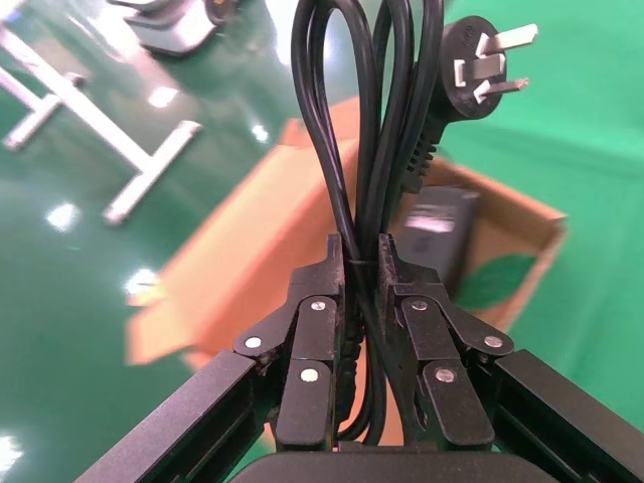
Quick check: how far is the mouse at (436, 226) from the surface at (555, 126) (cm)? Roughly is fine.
18
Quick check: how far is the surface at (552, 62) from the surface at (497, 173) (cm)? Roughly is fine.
14
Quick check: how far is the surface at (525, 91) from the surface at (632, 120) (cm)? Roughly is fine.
9
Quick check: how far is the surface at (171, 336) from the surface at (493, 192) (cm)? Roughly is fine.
28
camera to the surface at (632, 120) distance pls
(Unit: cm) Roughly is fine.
36
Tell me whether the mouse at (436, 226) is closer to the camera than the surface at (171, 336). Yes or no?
yes
